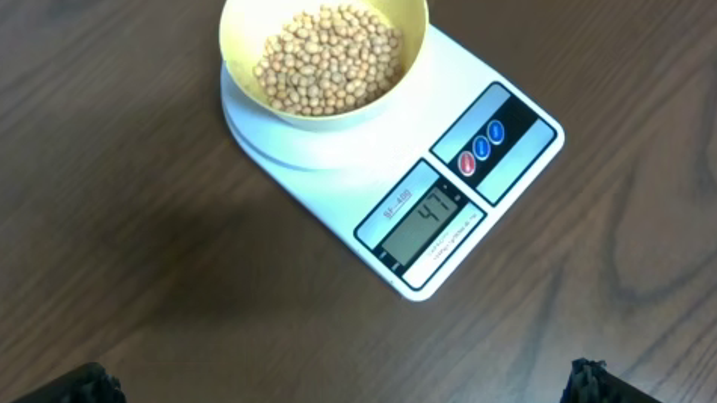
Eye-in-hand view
Determine whether the surface at x=600, y=343 is located at a distance greater than 200 mm from the camera.
[A] No
[B] Yes
[B]
Find the distance between the surface at x=136, y=394 and the surface at x=485, y=190.
[A] 457 mm
[B] 259 mm
[B]
How far from the camera would you say the surface at x=344, y=376 is?
[A] 301 mm
[B] 146 mm
[A]
